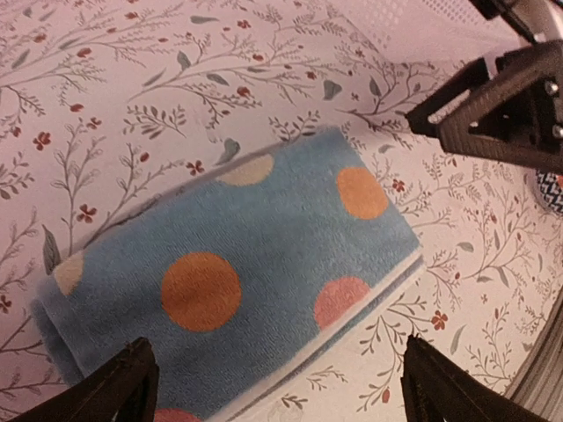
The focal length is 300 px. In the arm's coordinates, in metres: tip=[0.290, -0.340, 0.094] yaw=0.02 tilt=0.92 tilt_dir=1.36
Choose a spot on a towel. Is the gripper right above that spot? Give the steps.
Towel: at (264, 272)
Going straight down, the gripper lands at: (244, 350)
Gap right in the image: about 0.012 m
Gap up in the image: about 0.047 m
Image right, in the arm's axes = (cos(yaw), sin(yaw)) = (cos(0.02), sin(0.02)) = (1.000, 0.020)
Image up, in the arm's axes = (-sin(yaw), cos(yaw)) = (-0.020, 1.000)
Move = gap right * image right + gap up * image up = 0.012 * (1.000, 0.020) + 0.047 * (-0.020, 1.000) = (0.011, 0.047) m
Goal = tip + move = (0.290, -0.340) + (0.011, 0.047) = (0.301, -0.293) m
Distance to move = sqrt(0.011^2 + 0.047^2) = 0.048 m
Lined up (within 0.02 m)? 0.048 >= 0.02, so no
